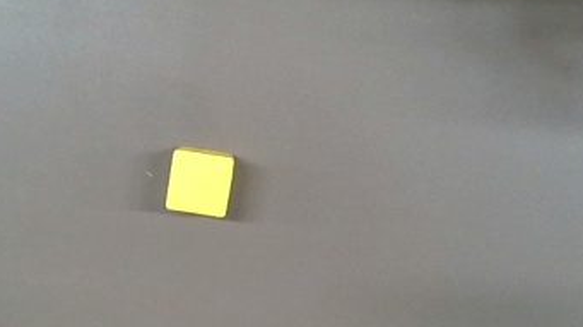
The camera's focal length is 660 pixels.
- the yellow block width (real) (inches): 2
